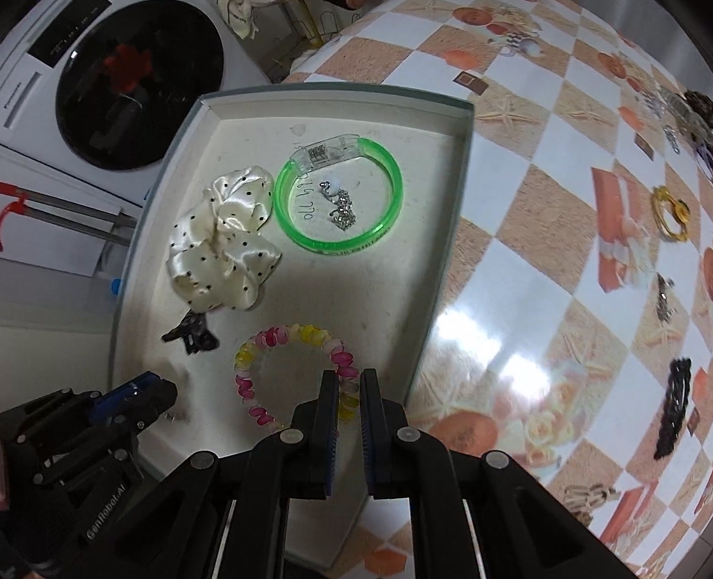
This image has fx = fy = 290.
Point (x=376, y=379) or point (x=549, y=144): which one is nearer the camera? Reply in plain English.

Point (x=376, y=379) is closer.

Distance between point (x=576, y=274) and point (x=197, y=364) please
Reply in plain English.

~0.26 meters

How far off is point (x=234, y=201) from point (x=515, y=387)? Reply in plain English.

About 0.20 meters, straight-line.

What's the camera depth reading for point (x=234, y=201)? Reply in plain English.

It's about 0.15 meters away.

Of point (x=113, y=303) and point (x=515, y=387), which one is farther from the camera? Reply in plain English.

point (x=113, y=303)

distance camera point (x=576, y=274)
Reply in plain English.

Roughly 0.14 meters.

What distance is there between point (x=549, y=144) and point (x=376, y=379)? Reply in plain English.

They're about 0.20 meters apart.

What's the camera depth reading for point (x=197, y=364)? Reply in plain English.

It's 0.18 meters away.

